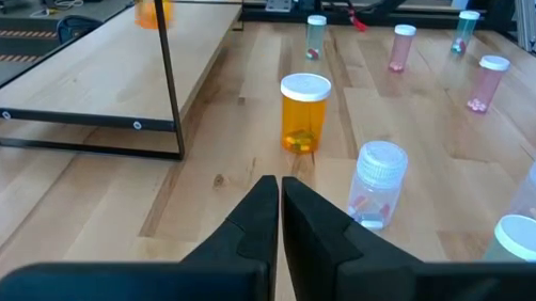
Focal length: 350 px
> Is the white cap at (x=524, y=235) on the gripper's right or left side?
Right
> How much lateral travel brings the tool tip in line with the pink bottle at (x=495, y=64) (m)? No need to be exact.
Right 0.25 m
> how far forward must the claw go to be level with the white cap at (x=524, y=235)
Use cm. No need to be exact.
5 cm
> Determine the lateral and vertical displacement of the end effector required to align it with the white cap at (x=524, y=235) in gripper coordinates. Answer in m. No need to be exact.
Right 0.13 m / down 0.06 m
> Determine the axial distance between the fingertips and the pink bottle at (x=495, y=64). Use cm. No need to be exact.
27 cm
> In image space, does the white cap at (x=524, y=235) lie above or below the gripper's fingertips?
Below
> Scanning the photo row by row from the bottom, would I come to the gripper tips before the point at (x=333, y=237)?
No
